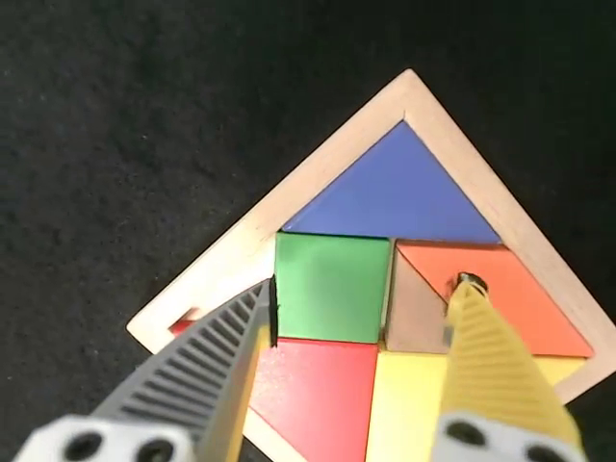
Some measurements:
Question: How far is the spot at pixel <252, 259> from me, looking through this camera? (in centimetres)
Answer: About 13.5 centimetres.

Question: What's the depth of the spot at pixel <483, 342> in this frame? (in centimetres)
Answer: About 9.9 centimetres.

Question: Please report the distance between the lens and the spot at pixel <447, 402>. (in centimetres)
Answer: About 8.4 centimetres.

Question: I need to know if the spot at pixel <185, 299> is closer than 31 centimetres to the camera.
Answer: Yes.

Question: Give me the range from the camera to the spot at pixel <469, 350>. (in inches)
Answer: About 3.8 inches.

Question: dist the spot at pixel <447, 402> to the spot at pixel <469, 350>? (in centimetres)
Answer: About 1.7 centimetres.

